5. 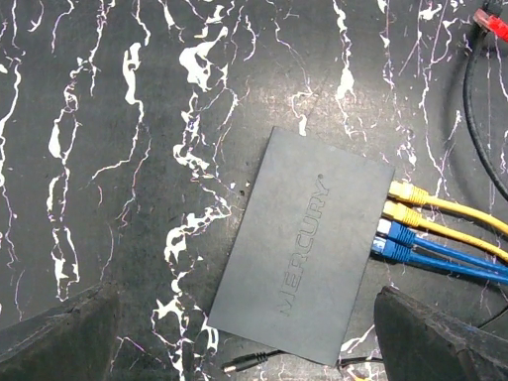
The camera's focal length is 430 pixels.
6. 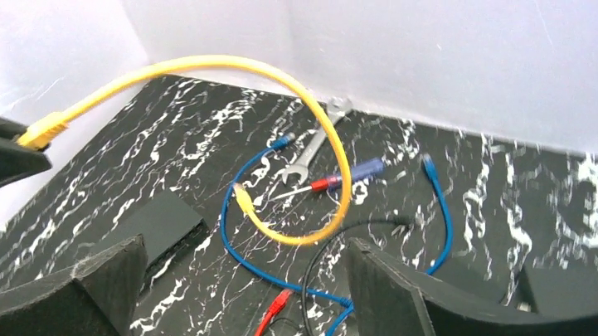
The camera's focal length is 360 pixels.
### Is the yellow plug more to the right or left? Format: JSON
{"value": "left"}

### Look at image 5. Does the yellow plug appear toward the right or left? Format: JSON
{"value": "right"}

